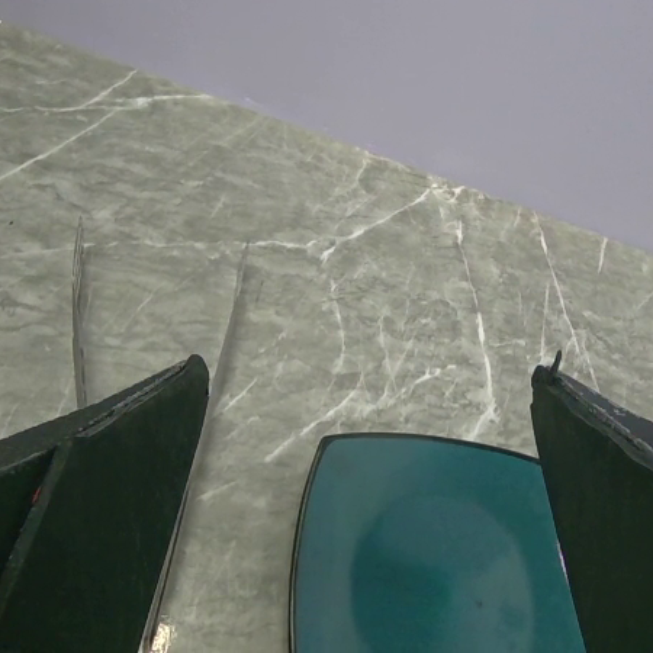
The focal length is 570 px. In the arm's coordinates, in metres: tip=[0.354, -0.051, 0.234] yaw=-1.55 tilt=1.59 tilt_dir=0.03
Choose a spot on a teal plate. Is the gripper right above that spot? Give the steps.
Teal plate: pixel (428, 547)
Where the gripper would land: (230, 585)
Offset right in the image ~ 0.111 m
Offset up in the image ~ 0.029 m
Image right, in the arm's axes = (cos(yaw), sin(yaw)) = (cos(-1.55), sin(-1.55)) = (0.021, -1.000)
Image up, in the arm's axes = (-sin(yaw), cos(yaw)) = (1.000, 0.021)
Move = offset right * image right + offset up * image up = 0.111 * (0.021, -1.000) + 0.029 * (1.000, 0.021) = (0.031, -0.110) m
New position = tip + move = (0.354, -0.051) + (0.031, -0.110) = (0.385, -0.161) m
Length of the move = sqrt(0.031**2 + (-0.110)**2) = 0.114 m
Lined up (within 0.02 m)? 0.114 >= 0.02, so no
